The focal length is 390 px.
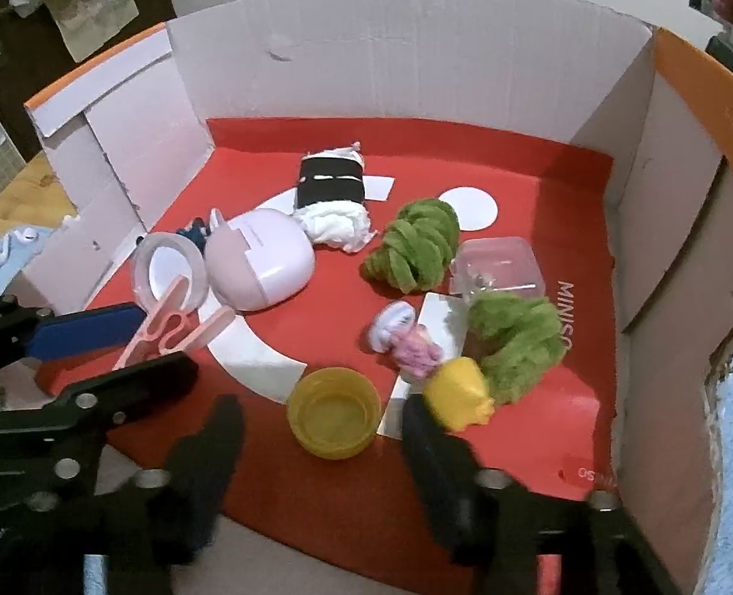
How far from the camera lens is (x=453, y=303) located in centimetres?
15.5

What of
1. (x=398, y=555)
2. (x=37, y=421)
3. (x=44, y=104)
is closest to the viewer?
(x=37, y=421)

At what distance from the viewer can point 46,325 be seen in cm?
11.4

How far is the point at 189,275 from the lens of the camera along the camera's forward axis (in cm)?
15.7

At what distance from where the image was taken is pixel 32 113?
0.378ft

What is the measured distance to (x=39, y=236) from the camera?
0.777 feet

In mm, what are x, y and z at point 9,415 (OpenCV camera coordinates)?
(-97, 33, 69)

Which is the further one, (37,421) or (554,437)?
(554,437)

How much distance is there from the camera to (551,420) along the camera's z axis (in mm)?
118

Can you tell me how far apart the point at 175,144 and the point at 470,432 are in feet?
0.782

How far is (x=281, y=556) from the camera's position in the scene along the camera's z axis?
0.100 m

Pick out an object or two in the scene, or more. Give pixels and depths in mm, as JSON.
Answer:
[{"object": "yellow toy", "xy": [461, 398], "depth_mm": 112}, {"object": "clip", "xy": [173, 326], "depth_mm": 146}, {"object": "yellow cap", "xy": [333, 411], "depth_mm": 123}, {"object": "small pink toy", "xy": [414, 348], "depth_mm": 128}]

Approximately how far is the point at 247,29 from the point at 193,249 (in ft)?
0.447

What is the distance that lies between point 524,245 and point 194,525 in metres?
0.150

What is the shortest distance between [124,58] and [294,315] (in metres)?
0.179

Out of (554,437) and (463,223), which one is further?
(463,223)

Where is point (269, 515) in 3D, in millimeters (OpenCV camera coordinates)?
(-30, 71, 108)

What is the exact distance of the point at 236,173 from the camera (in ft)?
0.762
